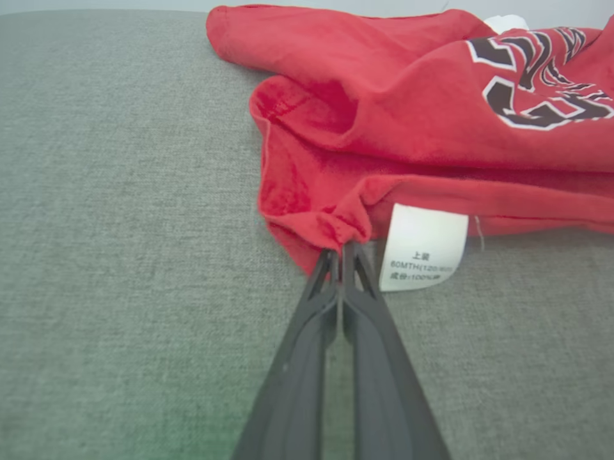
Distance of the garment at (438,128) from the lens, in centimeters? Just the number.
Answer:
12.6
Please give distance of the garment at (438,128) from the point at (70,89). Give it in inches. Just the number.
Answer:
8.2
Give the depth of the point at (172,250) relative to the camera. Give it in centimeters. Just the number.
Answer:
12.3
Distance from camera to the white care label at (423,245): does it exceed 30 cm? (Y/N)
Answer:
N.
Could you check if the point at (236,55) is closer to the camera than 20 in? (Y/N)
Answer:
Y.
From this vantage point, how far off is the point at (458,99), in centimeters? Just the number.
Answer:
12.4
